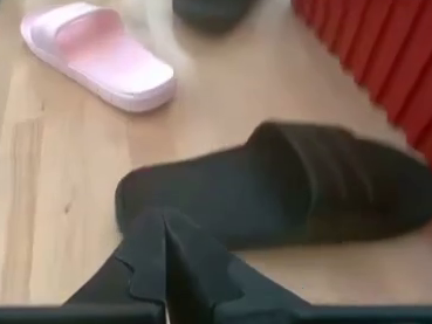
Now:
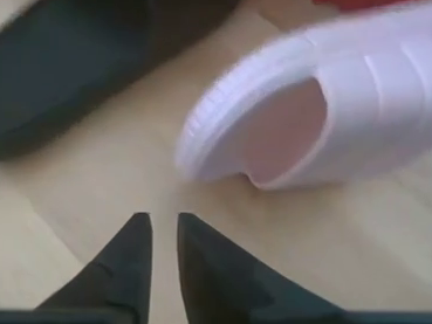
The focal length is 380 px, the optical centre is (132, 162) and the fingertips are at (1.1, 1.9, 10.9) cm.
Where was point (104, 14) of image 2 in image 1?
[274, 185]
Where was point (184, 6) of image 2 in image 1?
[345, 212]
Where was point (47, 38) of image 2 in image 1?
[222, 182]
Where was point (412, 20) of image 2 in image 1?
out of view
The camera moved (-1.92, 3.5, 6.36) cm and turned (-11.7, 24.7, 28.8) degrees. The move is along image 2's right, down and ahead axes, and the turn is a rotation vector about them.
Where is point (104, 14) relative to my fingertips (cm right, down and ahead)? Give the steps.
In image 1: (274, 185)
Lens distortion: small
Corrected for the turn = (274, 185) rotated by (11.7, -24.7, -28.8) degrees = (86, 81)
Disparity in y = 81 - 14 = 67 px
Pixels from centre = 81 - 162 = -81 px
Depth = (focal length * move down - pixels from centre * move ahead) / disparity = (380 * 3.5 - (-81) * 6.36) / 67 = (1330 - (-515.16)) / 67 = 1845.16 / 67 = 27.5 cm
Right of the camera = (x - centre x) * depth / focal length = (104 - 132) * 27.5 / 380 = -2.0 cm
Down from the camera = (y - centre y) * depth / focal length = (14 - 162) * 27.5 / 380 = -10.7 cm
Offset = (right, down, depth) - fingertips = (-2.0, -10.7, 27.5) - (1.1, 1.9, 10.9) = (-3.1, -12.6, 16.6) cm
If I closed now, would that point be between the fingertips? no
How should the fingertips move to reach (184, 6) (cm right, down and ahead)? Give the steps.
In image 1: (345, 212)
Lens distortion: small
Corrected for the turn = (345, 212) rotated by (11.7, -24.7, -28.8) degrees = (149, 76)
Disparity in y = 76 - 6 = 70 px
Pixels from centre = 76 - 162 = -86 px
Depth = (focal length * move down - pixels from centre * move ahead) / disparity = (380 * 3.5 - (-86) * 6.36) / 70 = (1330 - (-546.96)) / 70 = 1876.96 / 70 = 26.8 cm
Right of the camera = (x - centre x) * depth / focal length = (184 - 132) * 26.8 / 380 = 3.7 cm
Down from the camera = (y - centre y) * depth / focal length = (6 - 162) * 26.8 / 380 = -11.0 cm
Offset = (right, down, depth) - fingertips = (3.7, -11.0, 26.8) - (1.1, 1.9, 10.9) = (2.6, -12.9, 15.9) cm
If I closed now, would that point be between the fingertips? no
